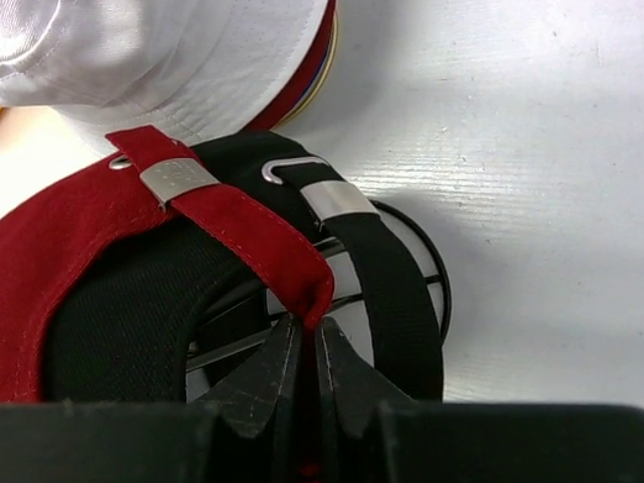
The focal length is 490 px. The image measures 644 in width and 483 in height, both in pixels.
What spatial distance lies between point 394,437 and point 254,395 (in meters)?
0.054

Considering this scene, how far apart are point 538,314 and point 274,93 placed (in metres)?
0.207

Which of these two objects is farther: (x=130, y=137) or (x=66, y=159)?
(x=66, y=159)

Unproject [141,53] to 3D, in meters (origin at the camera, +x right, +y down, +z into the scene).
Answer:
(-0.077, -0.079, 0.205)

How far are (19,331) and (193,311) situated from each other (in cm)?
5.2

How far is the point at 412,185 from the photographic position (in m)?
0.334

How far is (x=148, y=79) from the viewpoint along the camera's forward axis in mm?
231

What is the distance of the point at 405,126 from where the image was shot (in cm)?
33.6

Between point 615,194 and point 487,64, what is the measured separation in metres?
0.111

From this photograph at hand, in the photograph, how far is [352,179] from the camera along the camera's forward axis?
0.351m

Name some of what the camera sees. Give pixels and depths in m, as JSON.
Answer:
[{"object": "black cap", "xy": [115, 319], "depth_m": 0.131}]

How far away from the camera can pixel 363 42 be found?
34.9 centimetres

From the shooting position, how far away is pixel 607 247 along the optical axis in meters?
0.287

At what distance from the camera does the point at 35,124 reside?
0.486 metres

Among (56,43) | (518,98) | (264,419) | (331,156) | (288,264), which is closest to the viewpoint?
(264,419)

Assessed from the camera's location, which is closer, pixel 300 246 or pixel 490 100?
pixel 300 246

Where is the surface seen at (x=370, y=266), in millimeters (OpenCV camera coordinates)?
(15, 8, 149)

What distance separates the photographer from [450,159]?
32.4 cm
